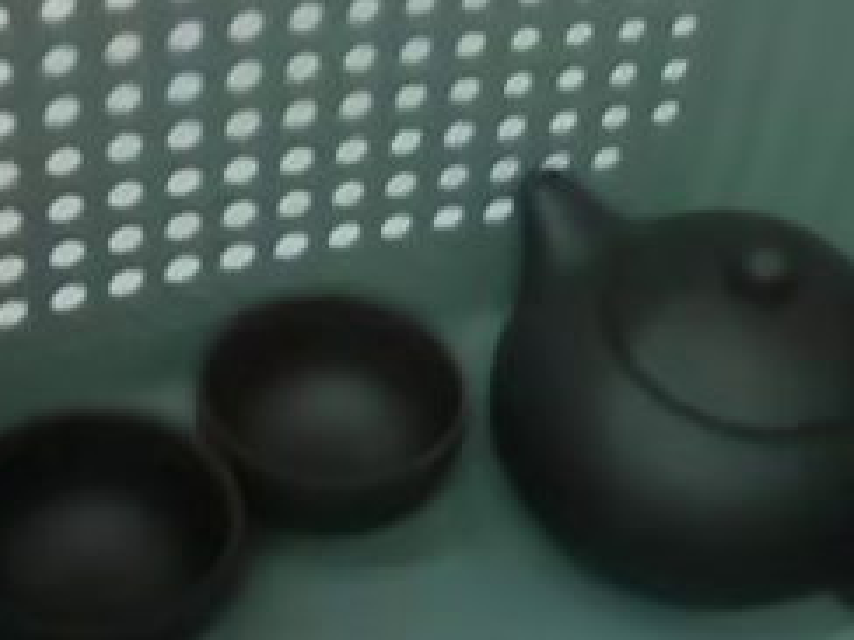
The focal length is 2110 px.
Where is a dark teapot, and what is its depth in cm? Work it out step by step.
Position in the image: (712, 424)
Edge pixels: (736, 602), (800, 229)
Span in pixels = √((800 - 736)² + (602 - 229)²) = 378 px
Real span ≈ 6.9 cm
Distance from the camera = focal length · real span / span in pixels = 2110 · 6.9 / 378 = 38.5 cm
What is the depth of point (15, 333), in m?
0.36
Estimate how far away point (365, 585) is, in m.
0.38
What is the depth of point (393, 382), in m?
0.40
